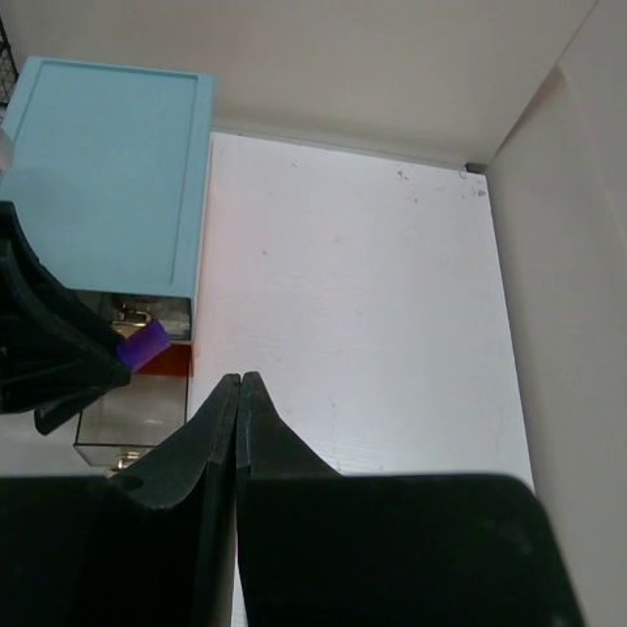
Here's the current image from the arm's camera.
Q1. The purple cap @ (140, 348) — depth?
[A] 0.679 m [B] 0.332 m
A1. B

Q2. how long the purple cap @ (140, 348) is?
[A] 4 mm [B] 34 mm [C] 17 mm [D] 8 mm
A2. B

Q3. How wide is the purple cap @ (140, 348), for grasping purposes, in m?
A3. 0.020 m.

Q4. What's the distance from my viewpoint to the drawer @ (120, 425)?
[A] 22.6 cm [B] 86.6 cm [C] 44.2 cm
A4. C

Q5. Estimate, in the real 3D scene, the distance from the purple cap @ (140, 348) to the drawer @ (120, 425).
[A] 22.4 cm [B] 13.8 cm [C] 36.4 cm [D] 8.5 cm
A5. B

